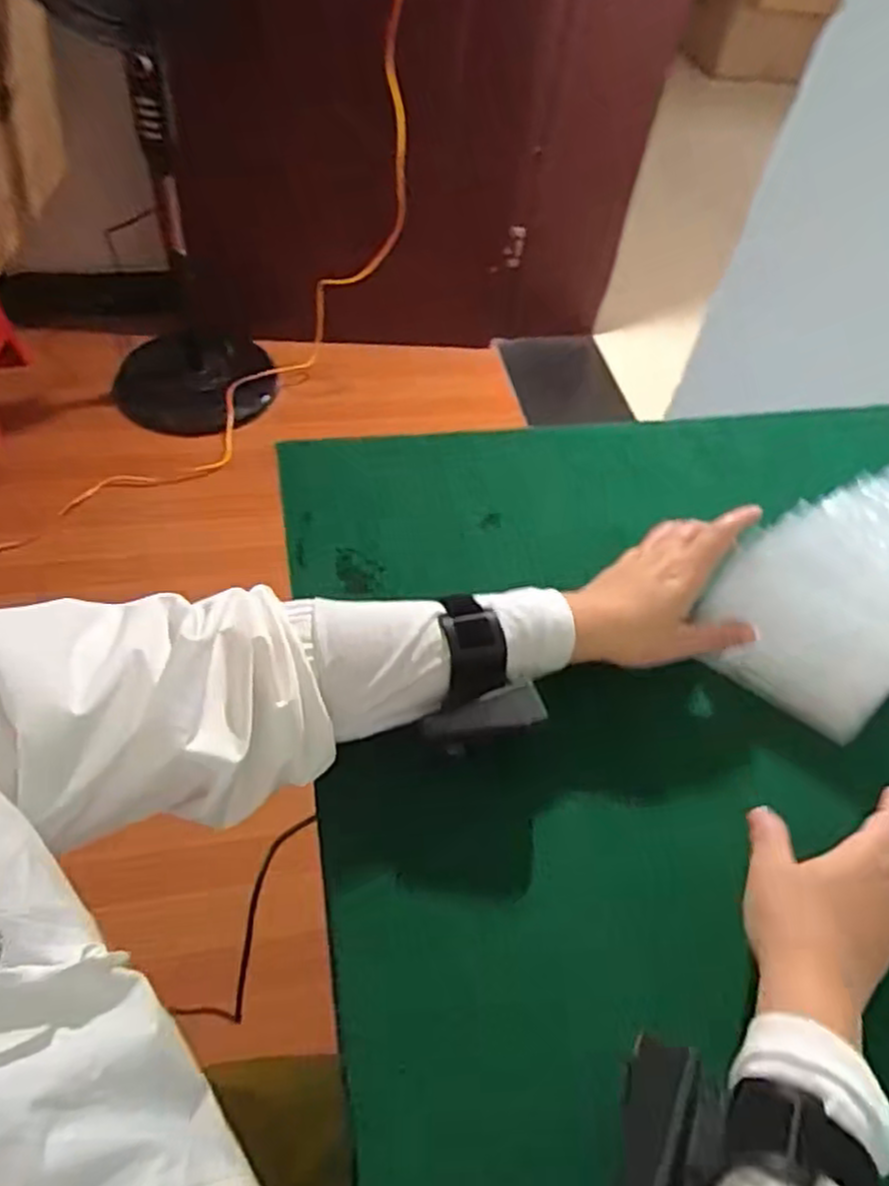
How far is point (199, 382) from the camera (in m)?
1.67
